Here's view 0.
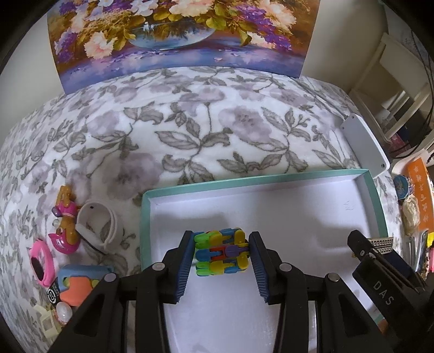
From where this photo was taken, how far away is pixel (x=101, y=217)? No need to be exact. 6 inches.
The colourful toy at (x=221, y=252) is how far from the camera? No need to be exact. 4 inches.
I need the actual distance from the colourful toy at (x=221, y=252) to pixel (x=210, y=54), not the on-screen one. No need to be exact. 13 inches.
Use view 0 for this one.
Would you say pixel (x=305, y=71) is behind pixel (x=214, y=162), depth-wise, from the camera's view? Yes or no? Yes.
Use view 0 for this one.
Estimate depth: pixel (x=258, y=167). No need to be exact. 7 inches.
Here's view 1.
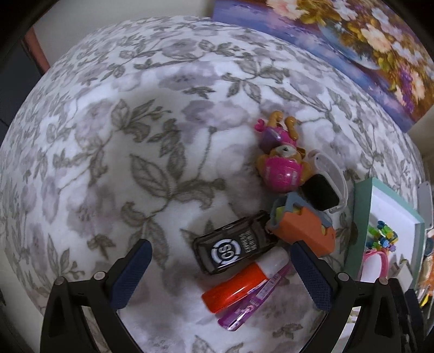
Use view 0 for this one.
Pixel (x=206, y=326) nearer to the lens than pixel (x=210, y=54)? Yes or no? Yes.
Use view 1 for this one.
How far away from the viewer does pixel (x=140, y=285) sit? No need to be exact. 5 inches.
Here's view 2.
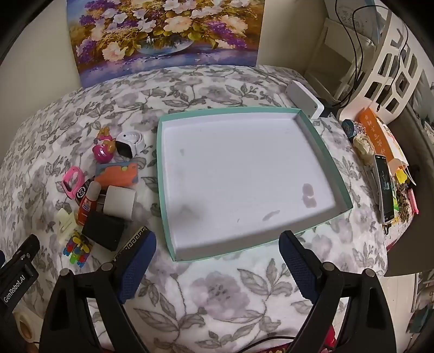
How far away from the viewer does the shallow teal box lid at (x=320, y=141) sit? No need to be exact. 11 inches.
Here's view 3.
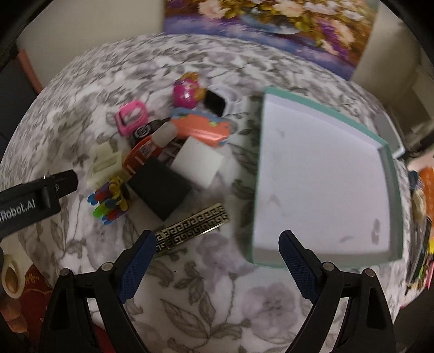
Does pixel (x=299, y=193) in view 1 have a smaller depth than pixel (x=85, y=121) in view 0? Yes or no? Yes.
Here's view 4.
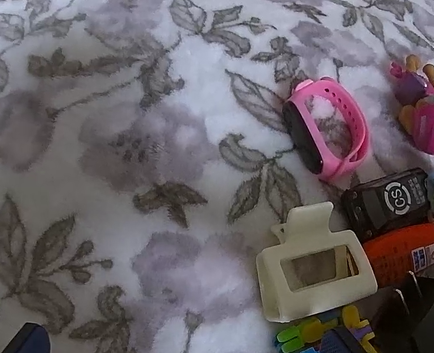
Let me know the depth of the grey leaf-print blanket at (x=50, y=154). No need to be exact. 7 inches.
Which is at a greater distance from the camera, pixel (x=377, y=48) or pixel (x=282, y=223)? Pixel (x=377, y=48).
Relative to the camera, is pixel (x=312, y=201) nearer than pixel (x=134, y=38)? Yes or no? Yes.
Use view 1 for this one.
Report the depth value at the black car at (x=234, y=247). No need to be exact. 4 inches.
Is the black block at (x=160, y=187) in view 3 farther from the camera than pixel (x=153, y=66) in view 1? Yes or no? No.
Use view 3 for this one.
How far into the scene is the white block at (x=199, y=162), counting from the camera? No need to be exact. 6 inches.
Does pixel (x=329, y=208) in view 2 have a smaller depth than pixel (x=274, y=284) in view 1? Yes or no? No.
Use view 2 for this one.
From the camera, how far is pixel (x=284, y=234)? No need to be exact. 4 inches.
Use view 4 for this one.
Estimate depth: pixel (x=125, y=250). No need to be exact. 6 inches.
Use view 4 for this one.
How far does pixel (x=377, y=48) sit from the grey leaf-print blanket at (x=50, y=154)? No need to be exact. 10 inches.
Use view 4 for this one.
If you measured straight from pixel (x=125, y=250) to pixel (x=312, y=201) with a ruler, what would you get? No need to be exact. 4 inches.
